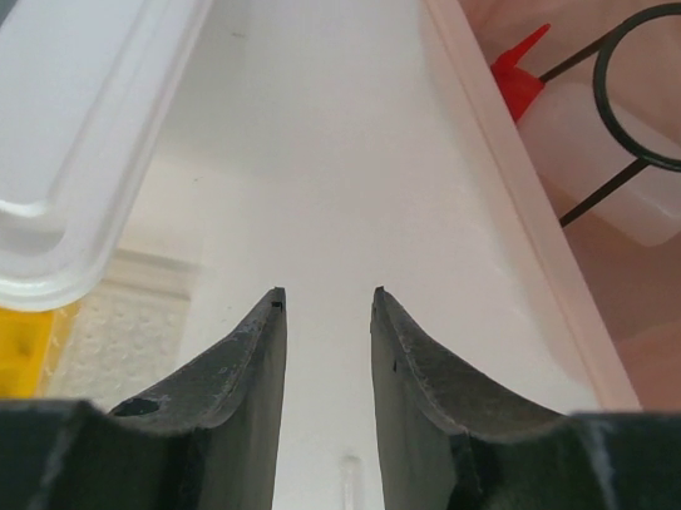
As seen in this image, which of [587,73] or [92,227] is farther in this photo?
[587,73]

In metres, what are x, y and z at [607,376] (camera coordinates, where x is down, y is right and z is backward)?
(0.049, 0.107, -0.219)

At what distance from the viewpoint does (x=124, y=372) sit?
370mm

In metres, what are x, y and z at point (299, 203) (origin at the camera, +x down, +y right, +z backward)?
(-0.036, -0.029, -0.380)

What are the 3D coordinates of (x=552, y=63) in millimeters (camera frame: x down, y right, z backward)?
(-135, 149, -377)

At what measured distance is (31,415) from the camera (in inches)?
1.33

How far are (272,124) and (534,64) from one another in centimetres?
19.0

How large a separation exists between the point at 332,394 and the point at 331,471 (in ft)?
0.16

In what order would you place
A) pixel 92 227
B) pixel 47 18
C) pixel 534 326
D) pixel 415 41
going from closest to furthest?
1. pixel 92 227
2. pixel 47 18
3. pixel 534 326
4. pixel 415 41

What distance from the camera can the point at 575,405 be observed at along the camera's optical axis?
353mm

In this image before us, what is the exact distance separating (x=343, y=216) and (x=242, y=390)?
30.0 centimetres

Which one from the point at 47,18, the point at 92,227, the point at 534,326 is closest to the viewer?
the point at 92,227

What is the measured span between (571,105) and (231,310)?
25.3 cm

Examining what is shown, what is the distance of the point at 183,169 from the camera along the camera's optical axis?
388 millimetres

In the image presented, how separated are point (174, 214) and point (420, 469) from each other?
13.58 inches

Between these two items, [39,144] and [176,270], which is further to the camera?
[176,270]

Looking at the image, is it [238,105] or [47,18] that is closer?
[47,18]

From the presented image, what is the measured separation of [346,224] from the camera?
1.234ft

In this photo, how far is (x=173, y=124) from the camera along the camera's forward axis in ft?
1.29

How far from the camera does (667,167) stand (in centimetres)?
24.2

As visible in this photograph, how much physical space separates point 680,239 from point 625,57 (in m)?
0.13

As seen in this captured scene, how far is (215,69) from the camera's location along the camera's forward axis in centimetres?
39.6

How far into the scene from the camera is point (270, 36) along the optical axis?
1.302ft
